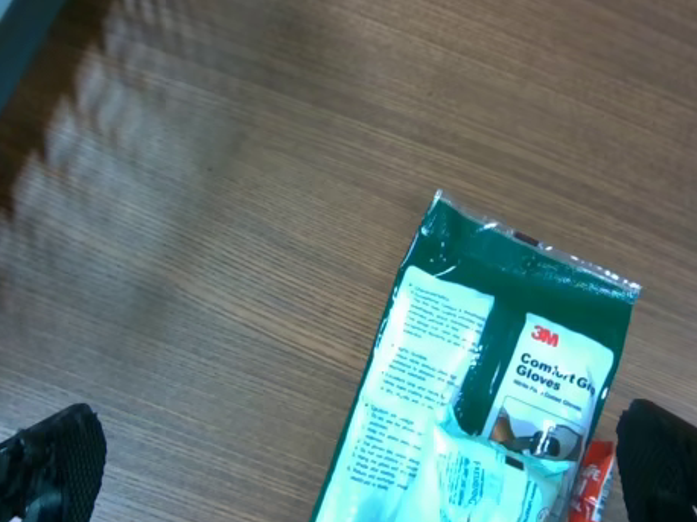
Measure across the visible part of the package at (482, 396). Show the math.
Physical size ≈ 12.7 cm
Endpoints: (369, 357), (589, 434)
Apparent size = √((589 - 369)² + (434 - 357)²) = 233 px
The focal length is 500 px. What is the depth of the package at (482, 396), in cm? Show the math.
Distance from the camera = focal length · physical size / apparent size = 500 · 12.7 / 233 = 27.3 cm
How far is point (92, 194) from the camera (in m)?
0.279
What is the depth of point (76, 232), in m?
0.274
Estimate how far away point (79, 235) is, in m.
0.274
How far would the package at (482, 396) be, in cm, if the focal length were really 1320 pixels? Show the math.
Distance from the camera = focal length · physical size / apparent size = 1320 · 12.7 / 233 = 71.9 cm
